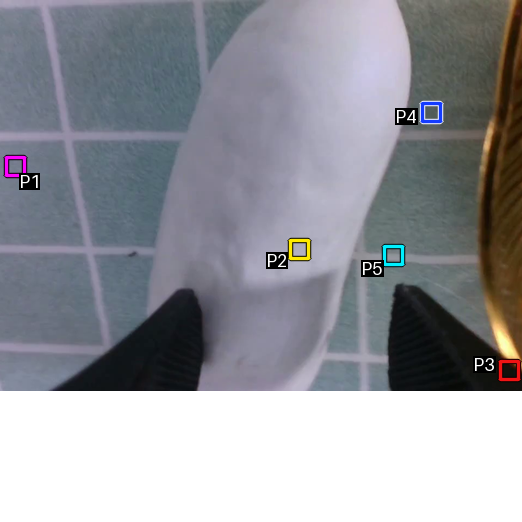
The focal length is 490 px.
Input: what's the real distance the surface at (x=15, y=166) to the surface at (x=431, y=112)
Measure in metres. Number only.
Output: 0.132
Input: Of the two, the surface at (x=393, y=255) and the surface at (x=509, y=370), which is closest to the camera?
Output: surface at (x=509, y=370)
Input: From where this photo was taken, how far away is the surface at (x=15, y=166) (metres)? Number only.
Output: 0.164
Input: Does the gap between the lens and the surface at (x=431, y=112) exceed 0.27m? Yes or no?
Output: No.
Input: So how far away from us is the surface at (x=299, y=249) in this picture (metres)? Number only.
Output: 0.117
